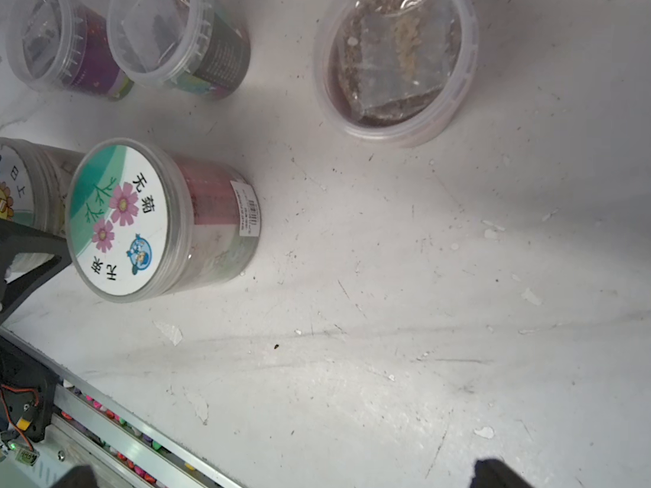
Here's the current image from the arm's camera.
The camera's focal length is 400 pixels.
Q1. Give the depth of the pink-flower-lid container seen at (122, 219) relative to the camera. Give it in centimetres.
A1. It's 20.2 cm away.

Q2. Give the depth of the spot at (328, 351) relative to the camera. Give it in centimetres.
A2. That's 25.7 cm.

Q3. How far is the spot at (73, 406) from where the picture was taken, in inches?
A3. It's about 13.9 in away.

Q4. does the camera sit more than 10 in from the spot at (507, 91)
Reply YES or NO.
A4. NO

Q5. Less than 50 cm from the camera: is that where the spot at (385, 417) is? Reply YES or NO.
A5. YES

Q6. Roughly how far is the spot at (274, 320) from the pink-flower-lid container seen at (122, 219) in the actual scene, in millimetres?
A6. Best guess: 117 mm.

